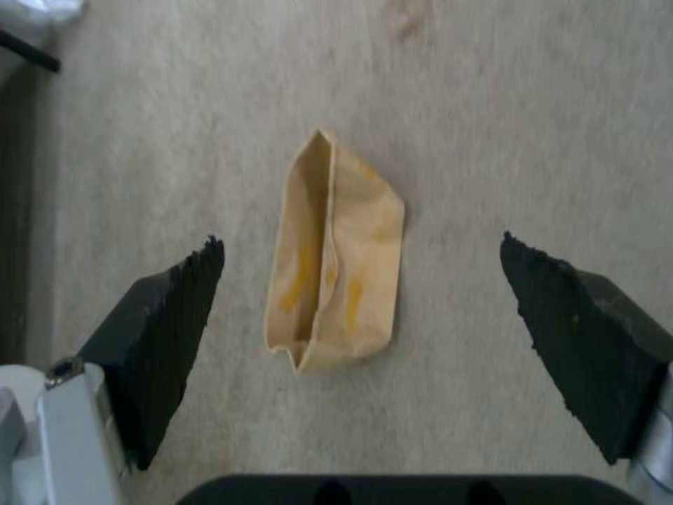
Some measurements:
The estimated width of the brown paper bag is 120 mm.
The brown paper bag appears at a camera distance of 346 mm.
